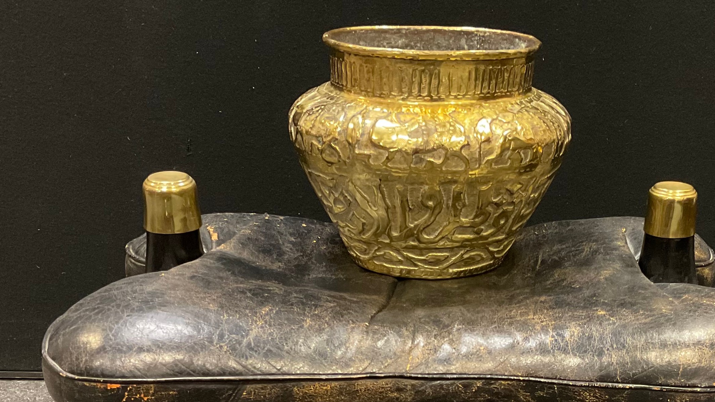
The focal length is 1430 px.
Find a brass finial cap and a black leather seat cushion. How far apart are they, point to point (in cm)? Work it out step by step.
Brass finial cap: at (170, 203), depth ≈ 123.3 cm
Black leather seat cushion: at (411, 334), depth ≈ 114.5 cm
Difference across the image ≈ 23.7 cm
Depth difference = 123.3 - 114.5 = 8.8 cm
Total distance = sqrt(difference across the image^2 + depth difference^2) = sqrt(23.7^2 + 8.8^2) = 25.3 cm
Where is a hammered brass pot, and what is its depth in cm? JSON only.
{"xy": [430, 144], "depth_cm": 115.1}
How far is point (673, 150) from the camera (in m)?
1.620
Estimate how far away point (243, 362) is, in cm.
111.5
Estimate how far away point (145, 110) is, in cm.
160.0
